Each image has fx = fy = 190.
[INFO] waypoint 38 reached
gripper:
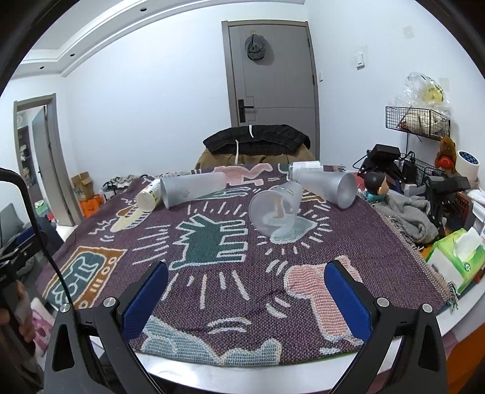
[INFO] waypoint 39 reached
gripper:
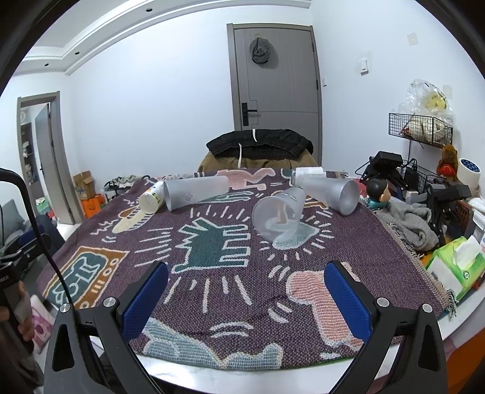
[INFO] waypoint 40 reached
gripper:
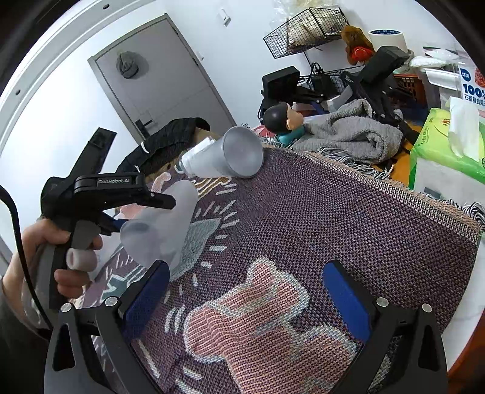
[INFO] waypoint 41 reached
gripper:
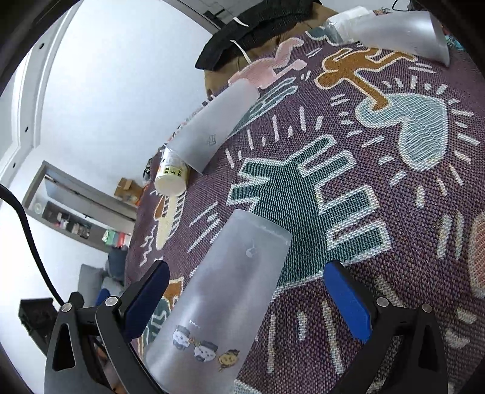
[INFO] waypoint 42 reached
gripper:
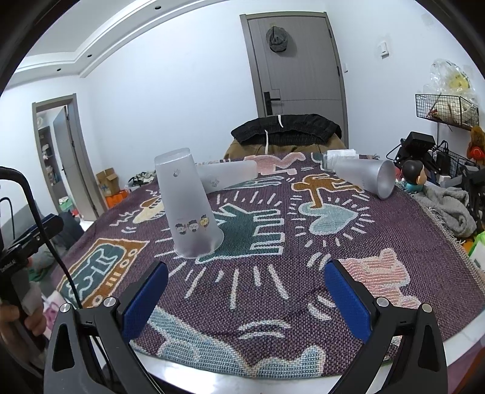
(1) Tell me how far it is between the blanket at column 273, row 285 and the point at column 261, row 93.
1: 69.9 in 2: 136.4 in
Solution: 1
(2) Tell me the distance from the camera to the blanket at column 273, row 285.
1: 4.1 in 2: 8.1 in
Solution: 2
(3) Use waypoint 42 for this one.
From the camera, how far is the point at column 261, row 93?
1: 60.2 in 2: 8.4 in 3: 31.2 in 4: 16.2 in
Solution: 1
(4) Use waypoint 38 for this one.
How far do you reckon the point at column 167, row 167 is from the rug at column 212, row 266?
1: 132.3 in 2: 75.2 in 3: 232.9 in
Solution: 2
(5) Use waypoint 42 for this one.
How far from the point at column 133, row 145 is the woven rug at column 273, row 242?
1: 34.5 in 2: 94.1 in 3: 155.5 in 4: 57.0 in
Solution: 2
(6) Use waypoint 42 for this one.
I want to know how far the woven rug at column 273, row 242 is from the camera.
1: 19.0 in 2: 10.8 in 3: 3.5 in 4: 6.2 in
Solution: 2
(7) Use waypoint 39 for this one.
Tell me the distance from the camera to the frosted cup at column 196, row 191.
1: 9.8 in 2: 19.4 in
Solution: 2
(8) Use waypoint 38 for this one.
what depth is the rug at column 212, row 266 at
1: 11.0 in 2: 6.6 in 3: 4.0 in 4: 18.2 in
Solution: 1
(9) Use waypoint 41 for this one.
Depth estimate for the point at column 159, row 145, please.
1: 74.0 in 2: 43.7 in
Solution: 1
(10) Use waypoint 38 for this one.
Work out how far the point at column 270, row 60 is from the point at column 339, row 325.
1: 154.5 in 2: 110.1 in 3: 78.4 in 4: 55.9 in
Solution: 3
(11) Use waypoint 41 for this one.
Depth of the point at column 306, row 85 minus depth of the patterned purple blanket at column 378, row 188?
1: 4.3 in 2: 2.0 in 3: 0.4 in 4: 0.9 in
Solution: 1
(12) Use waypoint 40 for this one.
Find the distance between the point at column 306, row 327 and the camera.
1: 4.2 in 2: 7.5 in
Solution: 1
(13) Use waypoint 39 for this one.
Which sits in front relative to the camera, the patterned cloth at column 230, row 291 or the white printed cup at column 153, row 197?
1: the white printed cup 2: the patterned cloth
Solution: 2
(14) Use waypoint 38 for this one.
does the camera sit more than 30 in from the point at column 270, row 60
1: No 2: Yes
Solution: 2
